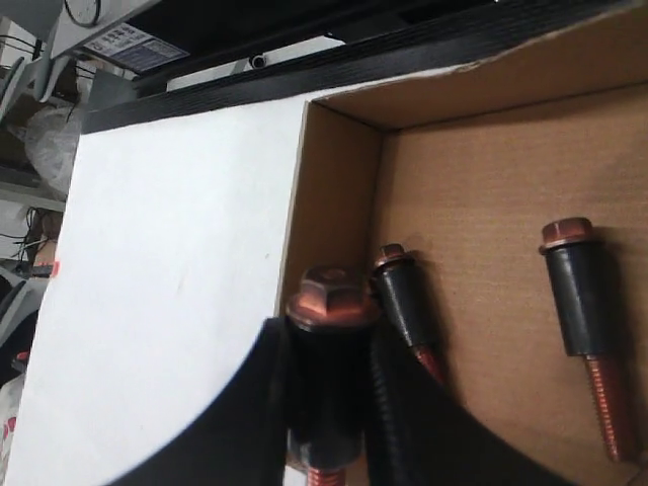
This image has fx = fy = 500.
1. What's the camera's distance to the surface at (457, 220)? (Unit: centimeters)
It's about 21.0 centimeters away.
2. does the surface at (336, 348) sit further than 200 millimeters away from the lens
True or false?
false
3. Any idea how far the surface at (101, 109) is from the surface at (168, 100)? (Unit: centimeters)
Looks like 17.9 centimeters.
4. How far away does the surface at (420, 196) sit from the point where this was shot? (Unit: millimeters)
It's about 226 millimeters away.
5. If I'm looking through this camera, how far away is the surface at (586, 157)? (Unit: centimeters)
Its depth is about 18.0 centimeters.
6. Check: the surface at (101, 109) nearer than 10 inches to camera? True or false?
false
